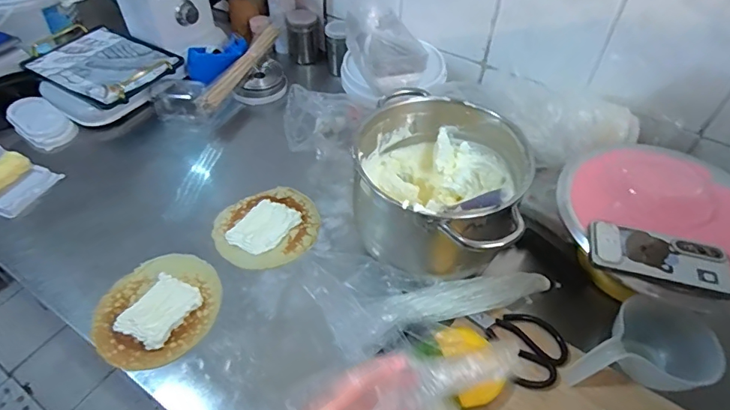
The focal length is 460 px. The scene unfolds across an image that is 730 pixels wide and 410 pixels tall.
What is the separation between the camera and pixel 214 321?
0.671m

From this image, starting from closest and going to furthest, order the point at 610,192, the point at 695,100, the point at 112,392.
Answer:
1. the point at 610,192
2. the point at 695,100
3. the point at 112,392

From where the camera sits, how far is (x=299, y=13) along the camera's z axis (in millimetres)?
1078

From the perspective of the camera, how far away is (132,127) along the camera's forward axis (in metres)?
0.996

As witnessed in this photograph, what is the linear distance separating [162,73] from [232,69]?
0.524 feet

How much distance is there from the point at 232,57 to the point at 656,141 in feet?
2.776

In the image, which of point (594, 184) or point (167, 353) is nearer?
point (167, 353)

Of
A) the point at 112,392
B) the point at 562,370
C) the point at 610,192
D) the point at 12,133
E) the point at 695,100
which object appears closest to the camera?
the point at 562,370

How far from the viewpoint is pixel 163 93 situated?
101.3cm

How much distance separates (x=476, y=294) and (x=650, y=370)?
0.231 meters

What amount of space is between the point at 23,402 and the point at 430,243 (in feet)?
4.456

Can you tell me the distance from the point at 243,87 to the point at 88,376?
3.294 feet

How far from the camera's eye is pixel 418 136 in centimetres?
72.6

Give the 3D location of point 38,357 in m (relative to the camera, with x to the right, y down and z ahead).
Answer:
(-0.978, 0.459, 1.374)

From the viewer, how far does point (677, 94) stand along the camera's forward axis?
0.787 meters

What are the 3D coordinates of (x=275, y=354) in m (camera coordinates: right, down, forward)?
(-0.122, 0.205, 0.632)

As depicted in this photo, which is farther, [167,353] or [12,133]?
[12,133]

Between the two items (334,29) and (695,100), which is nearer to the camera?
(695,100)

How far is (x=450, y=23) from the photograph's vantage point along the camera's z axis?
936 millimetres

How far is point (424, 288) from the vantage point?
613 mm

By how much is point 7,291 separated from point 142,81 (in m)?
1.058

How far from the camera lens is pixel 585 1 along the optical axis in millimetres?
780

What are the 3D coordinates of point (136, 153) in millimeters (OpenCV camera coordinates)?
(-478, -108, 963)
